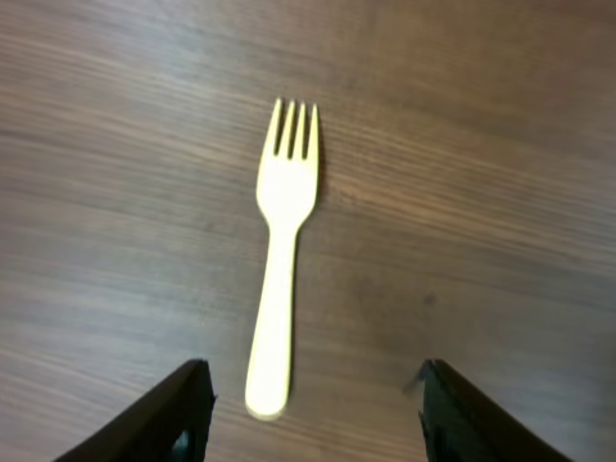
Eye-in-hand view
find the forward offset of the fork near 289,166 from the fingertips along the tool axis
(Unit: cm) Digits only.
10.5
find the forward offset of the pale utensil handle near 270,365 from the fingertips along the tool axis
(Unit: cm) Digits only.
9.3
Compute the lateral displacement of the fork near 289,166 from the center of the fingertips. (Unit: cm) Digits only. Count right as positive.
-1.3
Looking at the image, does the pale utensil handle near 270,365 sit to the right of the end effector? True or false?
false
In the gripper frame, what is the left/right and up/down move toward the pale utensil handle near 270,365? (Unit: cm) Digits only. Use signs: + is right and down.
-2.6, 8.5
